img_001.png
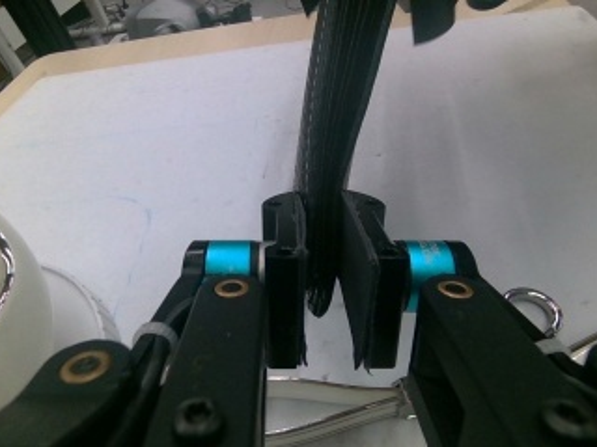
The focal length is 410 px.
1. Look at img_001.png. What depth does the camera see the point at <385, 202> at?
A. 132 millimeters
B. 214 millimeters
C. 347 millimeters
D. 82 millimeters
B
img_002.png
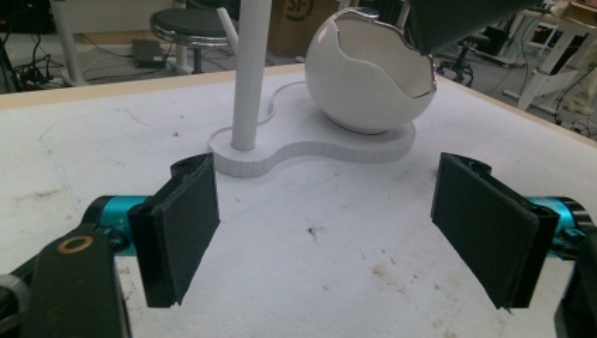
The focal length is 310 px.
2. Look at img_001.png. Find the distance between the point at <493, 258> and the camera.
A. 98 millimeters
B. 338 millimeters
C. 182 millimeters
C
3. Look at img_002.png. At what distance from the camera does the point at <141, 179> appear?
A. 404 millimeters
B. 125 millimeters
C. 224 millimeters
C
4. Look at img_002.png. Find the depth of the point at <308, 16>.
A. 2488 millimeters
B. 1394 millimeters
A
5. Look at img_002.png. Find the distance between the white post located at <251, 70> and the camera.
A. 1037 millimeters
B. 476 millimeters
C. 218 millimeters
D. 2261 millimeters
C
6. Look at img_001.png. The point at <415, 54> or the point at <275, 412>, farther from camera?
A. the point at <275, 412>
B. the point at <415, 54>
B
